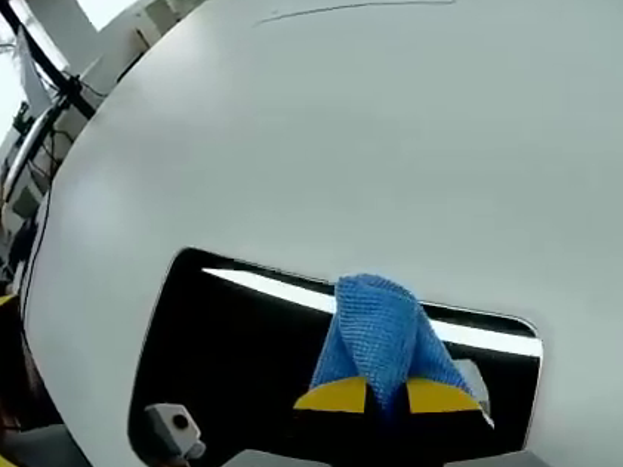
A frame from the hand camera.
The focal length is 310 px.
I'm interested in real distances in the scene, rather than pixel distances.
distance between point (375, 68) and point (452, 61): 7 cm.
distance between point (477, 234) and point (555, 379): 9 cm.
distance between point (622, 321) and point (176, 123): 43 cm.
closer one (point (477, 234), point (452, 61)): Point (477, 234).
point (375, 68) range from camera: 25 cm.
point (622, 321) z distance from camera: 9 cm.
range to point (614, 328): 9 cm.
